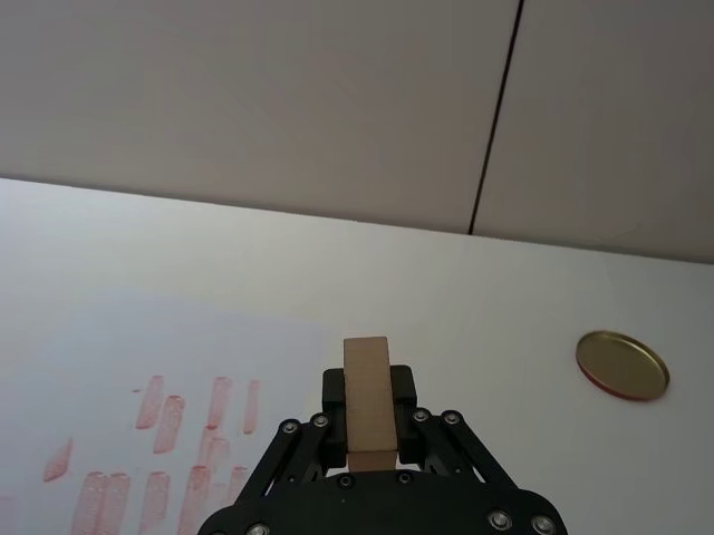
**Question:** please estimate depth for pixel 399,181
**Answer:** around 18.0 inches

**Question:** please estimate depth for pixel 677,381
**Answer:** around 13.5 inches

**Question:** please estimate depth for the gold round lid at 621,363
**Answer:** around 13.8 inches

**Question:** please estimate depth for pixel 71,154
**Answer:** around 19.5 inches

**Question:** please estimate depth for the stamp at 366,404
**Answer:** around 6.2 inches

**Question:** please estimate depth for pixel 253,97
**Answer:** around 16.7 inches

